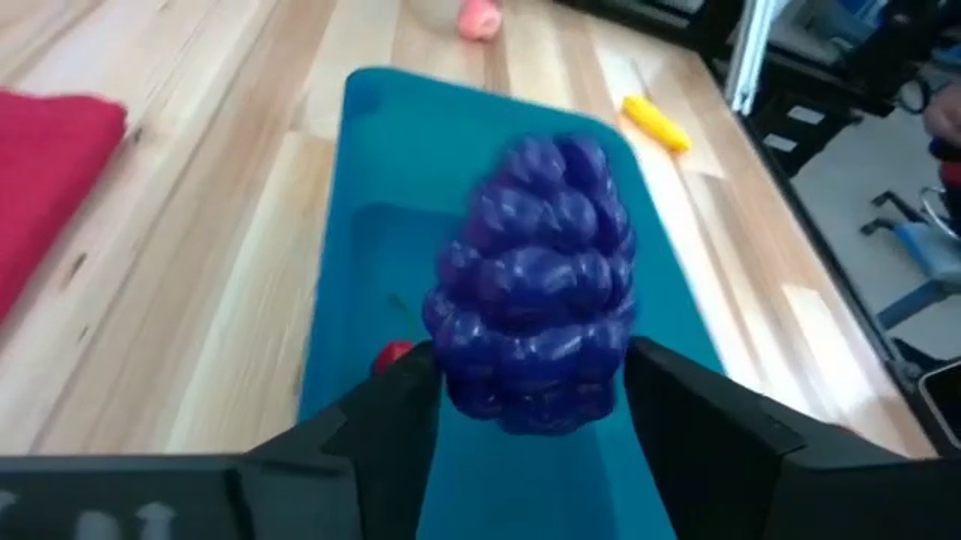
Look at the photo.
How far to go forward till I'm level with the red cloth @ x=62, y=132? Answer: 0.11m
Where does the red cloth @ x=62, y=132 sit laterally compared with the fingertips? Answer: left by 0.19m
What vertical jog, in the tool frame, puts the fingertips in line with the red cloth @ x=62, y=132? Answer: up by 0.04m
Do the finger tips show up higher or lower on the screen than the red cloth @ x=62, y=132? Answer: lower
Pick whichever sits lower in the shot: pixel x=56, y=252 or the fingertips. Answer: the fingertips
